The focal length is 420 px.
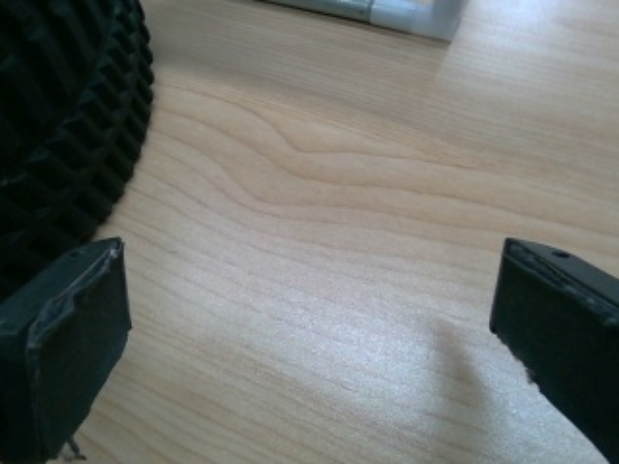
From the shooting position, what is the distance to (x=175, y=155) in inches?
6.00

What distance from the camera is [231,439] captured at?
10.5 centimetres

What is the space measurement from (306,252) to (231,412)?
0.168 feet

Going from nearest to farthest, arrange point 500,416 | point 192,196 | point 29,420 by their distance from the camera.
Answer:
point 29,420 → point 500,416 → point 192,196

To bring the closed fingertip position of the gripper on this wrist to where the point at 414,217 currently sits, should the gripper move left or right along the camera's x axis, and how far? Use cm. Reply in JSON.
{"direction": "right", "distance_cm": 3.5}

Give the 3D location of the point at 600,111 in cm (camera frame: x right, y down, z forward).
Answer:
(10.4, -4.4, 16.0)

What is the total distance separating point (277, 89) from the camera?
0.169m

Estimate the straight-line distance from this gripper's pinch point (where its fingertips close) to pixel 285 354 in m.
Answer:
0.028

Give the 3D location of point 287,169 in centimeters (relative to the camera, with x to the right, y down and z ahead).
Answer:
(-0.8, -2.2, 14.9)

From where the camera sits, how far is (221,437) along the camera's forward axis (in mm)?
106

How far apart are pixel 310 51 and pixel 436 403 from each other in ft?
0.471

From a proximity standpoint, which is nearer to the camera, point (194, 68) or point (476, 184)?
point (476, 184)

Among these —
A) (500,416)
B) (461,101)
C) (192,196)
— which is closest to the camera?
(500,416)

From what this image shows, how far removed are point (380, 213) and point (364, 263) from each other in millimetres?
19

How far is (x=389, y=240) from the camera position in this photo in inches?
5.28

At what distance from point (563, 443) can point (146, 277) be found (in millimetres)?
120

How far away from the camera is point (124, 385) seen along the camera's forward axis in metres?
0.111

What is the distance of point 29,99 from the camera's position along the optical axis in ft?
0.338

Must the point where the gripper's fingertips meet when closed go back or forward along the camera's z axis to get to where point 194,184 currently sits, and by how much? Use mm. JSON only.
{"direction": "forward", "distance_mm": 33}

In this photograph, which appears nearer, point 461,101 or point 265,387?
point 265,387

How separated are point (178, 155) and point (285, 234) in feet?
0.174

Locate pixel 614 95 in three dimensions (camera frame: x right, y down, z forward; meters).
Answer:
(0.112, -0.050, 0.164)

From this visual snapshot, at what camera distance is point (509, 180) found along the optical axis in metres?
0.145

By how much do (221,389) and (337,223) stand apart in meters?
0.062

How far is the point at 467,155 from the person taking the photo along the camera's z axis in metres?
0.151

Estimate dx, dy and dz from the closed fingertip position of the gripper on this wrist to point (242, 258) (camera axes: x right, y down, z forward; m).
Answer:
(-0.020, 0.002, 0.018)
